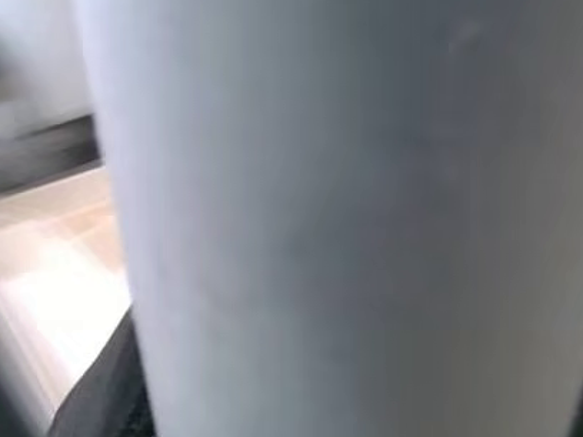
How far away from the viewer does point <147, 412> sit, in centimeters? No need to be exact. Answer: It's about 6 cm away.
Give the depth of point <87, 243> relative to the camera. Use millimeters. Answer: Looks like 253 mm.
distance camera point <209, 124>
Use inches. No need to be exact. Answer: Its depth is about 2 in.
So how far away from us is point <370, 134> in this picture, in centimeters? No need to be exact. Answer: Point <370, 134> sits about 5 cm away.
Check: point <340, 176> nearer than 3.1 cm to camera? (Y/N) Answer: N
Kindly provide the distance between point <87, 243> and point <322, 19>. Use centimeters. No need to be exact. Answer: approx 23 cm
